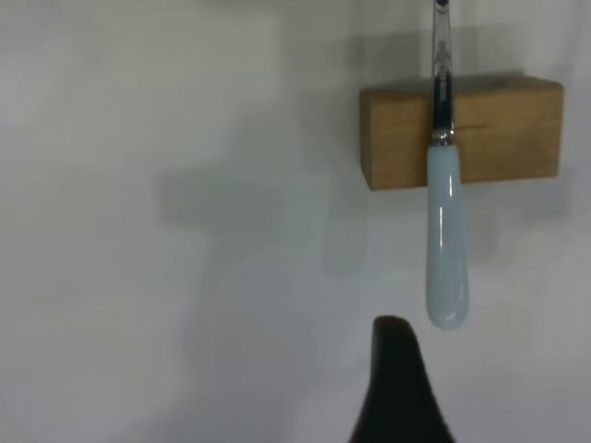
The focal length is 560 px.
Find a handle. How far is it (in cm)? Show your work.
Location: (448, 293)
Endpoints: (447, 146), (447, 329)
Span in pixels = 329 - 146 = 183 px
Real span ≈ 5.8 cm
Distance from the camera = focal length * real span / span in pixels = 560 * 5.8 / 183 = 17.7 cm
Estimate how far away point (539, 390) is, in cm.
25.2
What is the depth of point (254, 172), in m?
0.221
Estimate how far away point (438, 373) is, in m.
0.249
